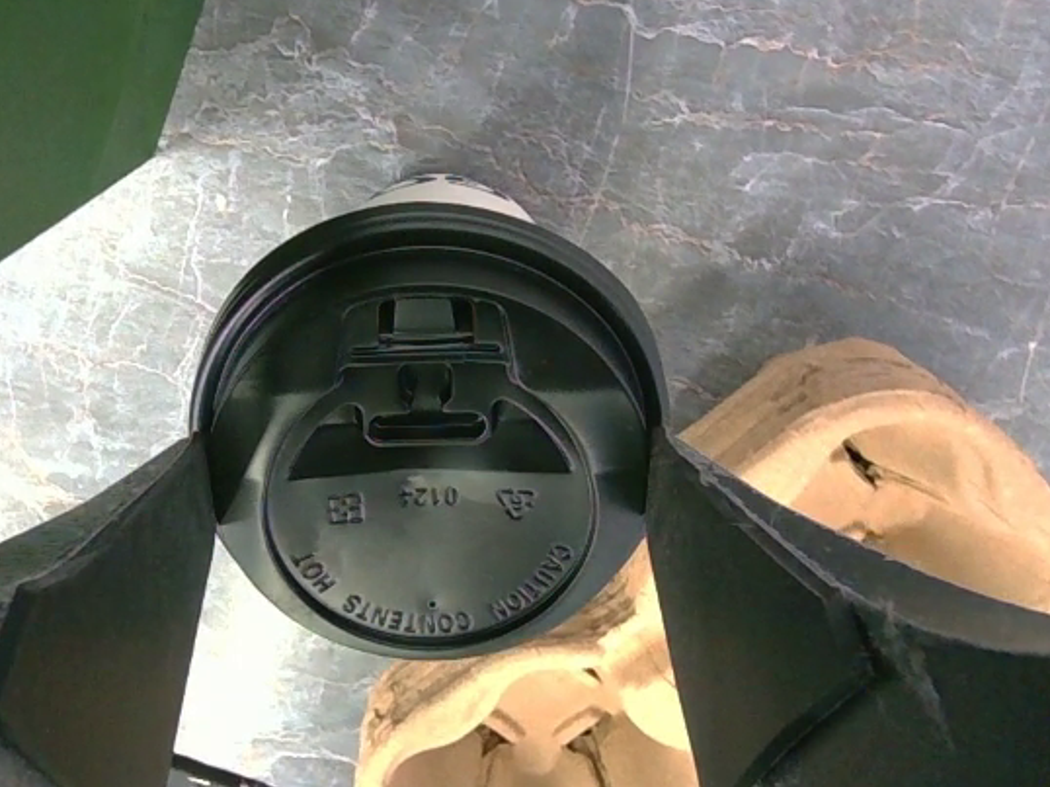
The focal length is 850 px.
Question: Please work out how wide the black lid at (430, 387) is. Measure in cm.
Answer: 7.7

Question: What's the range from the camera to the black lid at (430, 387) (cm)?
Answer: 13.6

